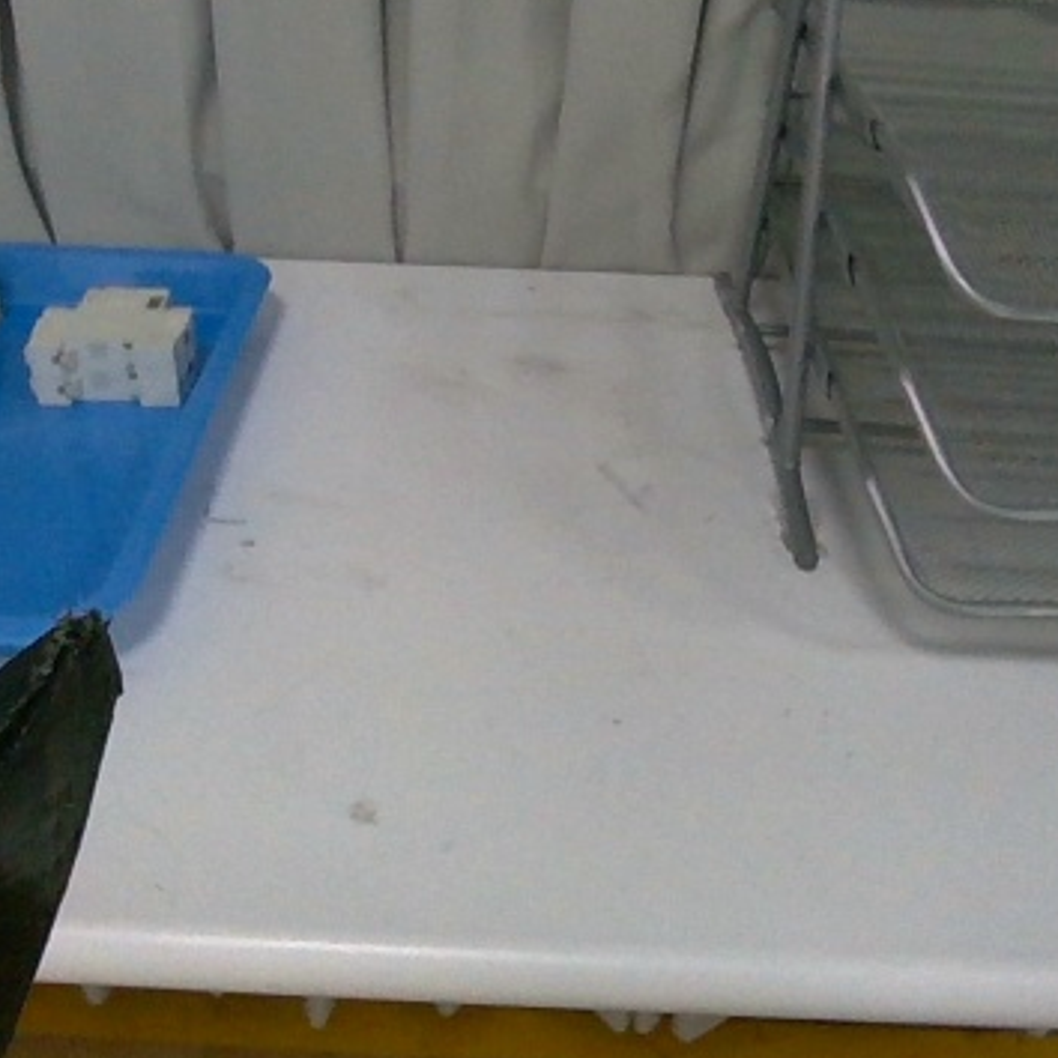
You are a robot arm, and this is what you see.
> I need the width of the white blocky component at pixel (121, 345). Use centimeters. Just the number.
8.0
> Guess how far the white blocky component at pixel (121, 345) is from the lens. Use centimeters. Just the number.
57.9
